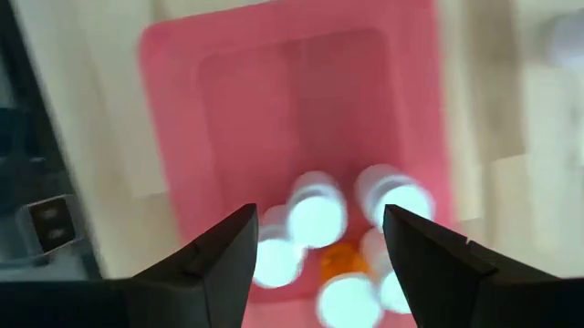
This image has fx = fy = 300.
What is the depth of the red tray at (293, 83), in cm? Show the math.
Physical size ≈ 24.8 cm
Opposite edges: (157, 134), (441, 109)
Apparent size = √((441 − 157)² + (134 − 109)²) = 285 px
Distance from the camera = focal length × physical size / apparent size = 300 × 24.8 / 285 = 26.1 cm
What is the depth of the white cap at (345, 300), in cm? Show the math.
Physical size ≈ 4.2 cm
Opposite edges: (317, 300), (377, 300)
Apparent size = 377 − 317 = 60 px
Distance from the camera = focal length × physical size / apparent size = 300 × 4.2 / 60 = 21.0 cm
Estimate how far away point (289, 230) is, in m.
0.20
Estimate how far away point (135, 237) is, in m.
0.28
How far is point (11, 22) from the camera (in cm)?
25.4
